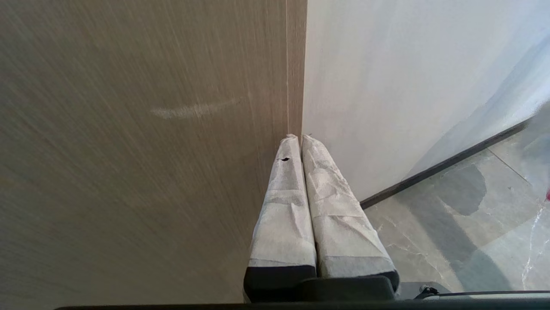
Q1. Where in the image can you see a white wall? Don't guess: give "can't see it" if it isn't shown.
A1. (x=408, y=85)

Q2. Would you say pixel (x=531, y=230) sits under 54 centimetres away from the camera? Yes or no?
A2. No

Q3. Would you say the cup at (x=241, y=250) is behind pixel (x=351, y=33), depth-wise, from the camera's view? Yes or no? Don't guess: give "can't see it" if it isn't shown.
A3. can't see it

